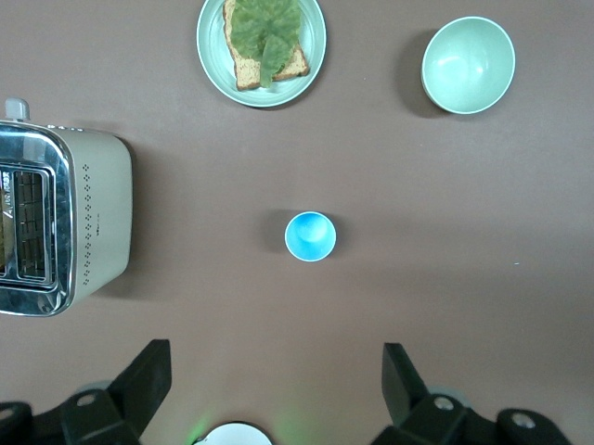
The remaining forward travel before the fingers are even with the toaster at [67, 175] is 286 millimetres.
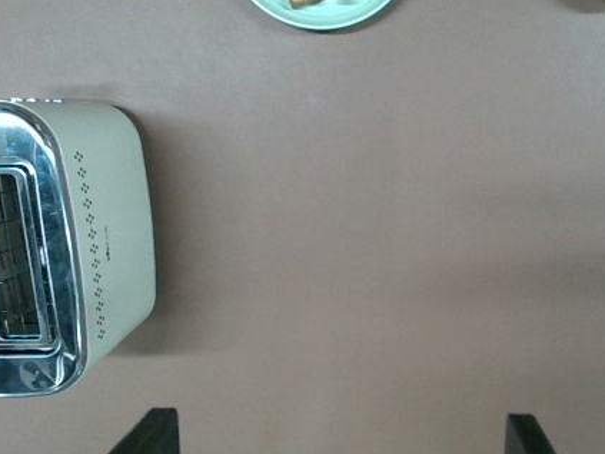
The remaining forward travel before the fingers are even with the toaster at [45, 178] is 280 millimetres.
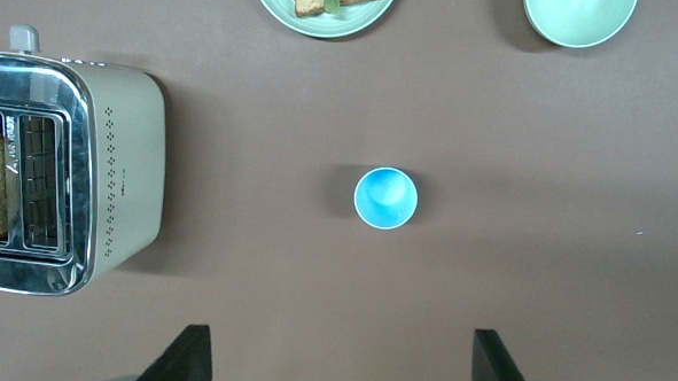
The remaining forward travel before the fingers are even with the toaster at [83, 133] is 287 millimetres.
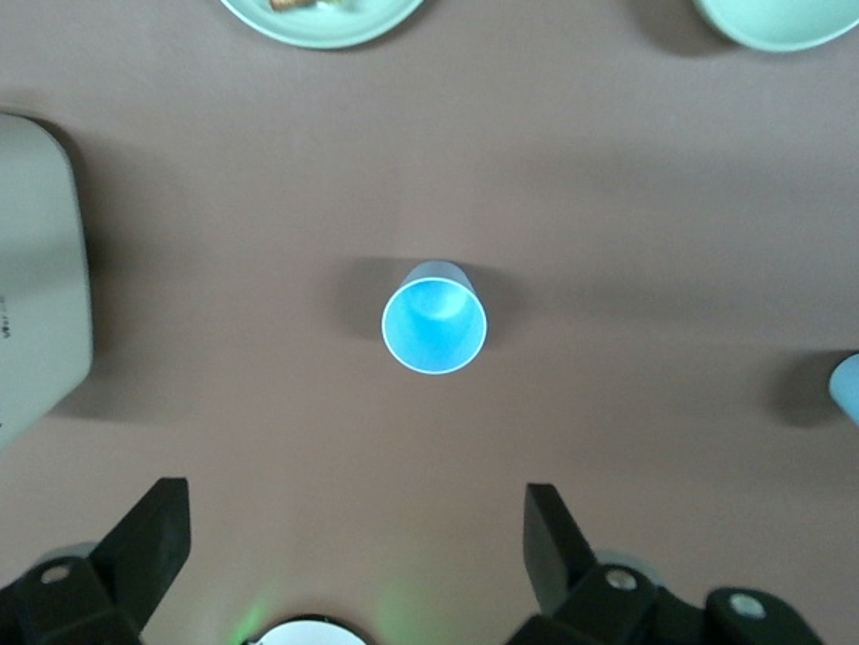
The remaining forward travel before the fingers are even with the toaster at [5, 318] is 237 millimetres.
